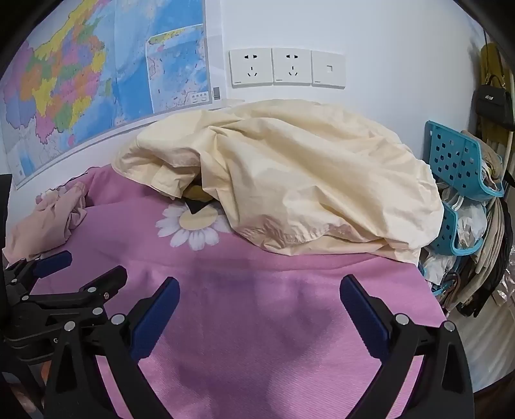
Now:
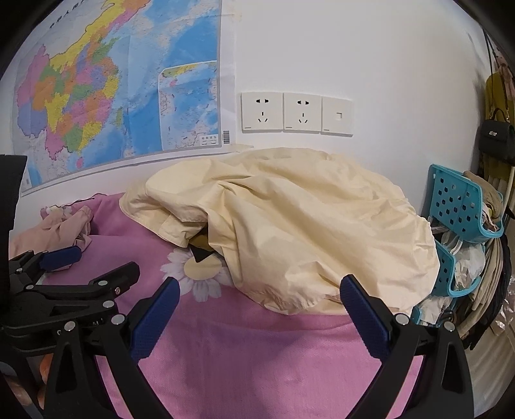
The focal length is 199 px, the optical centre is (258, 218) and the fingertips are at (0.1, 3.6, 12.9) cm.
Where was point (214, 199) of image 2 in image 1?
[207, 142]
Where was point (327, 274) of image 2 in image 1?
[329, 200]
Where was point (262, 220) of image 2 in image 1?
[256, 154]
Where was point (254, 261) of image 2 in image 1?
[249, 193]
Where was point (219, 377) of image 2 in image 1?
[219, 328]
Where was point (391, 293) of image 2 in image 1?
[399, 227]
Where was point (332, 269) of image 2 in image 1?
[333, 195]
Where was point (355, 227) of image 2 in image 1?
[355, 157]
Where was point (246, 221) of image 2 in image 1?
[240, 156]
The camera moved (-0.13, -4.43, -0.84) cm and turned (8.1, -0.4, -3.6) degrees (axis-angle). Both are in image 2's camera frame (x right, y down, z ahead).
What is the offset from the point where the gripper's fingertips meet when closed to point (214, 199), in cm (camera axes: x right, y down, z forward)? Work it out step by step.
Match in image 1: (207, 142)
Lens distortion: too large to triangulate
Estimated depth ≈ 27.0 cm
Right of the camera = (x - centre x) × depth / focal length = (214 - 258) × 27.0 / 199 = -6.0 cm
Down from the camera = (y - centre y) × depth / focal length = (199 - 218) × 27.0 / 199 = -2.6 cm
From the fingertips = (right, down, depth) - fingertips = (-6.0, -2.6, 27.0) - (0.1, 3.6, 12.9) = (-6.1, -6.2, 14.1) cm
Between the fingers? no
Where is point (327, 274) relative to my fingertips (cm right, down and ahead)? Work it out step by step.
Match in image 1: (329, 200)
Lens distortion: too large to triangulate
Estimated depth ≈ 19.2 cm
Right of the camera ≈ 7.2 cm
Down from the camera ≈ 5.7 cm
From the fingertips = (right, down, depth) - fingertips = (7.2, 5.7, 19.2) - (0.1, 3.6, 12.9) = (7.1, 2.1, 6.3) cm
Between the fingers? no
